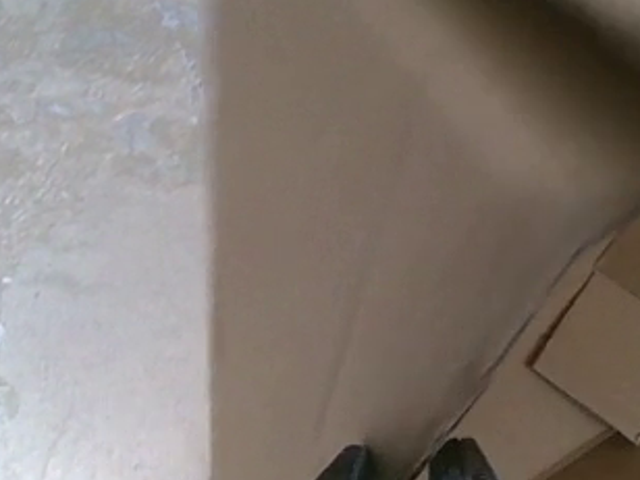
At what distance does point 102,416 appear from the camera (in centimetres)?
31.1

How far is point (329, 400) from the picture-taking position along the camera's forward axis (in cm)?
16.0

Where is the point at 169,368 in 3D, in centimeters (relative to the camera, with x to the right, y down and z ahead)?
(-5.1, 4.5, 32.1)

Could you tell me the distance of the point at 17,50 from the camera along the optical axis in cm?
34.4

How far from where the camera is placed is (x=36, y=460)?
30.3cm

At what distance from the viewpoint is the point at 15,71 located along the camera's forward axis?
1.120 ft

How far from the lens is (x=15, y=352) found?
0.312m

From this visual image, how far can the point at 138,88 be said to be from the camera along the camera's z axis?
1.148 feet

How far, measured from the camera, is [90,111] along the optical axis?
34.3cm

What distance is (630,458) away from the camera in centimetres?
33.2

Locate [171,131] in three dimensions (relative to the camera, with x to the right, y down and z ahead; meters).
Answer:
(-0.053, -0.039, 0.348)

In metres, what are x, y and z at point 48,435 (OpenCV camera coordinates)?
(-0.088, 0.065, 0.306)
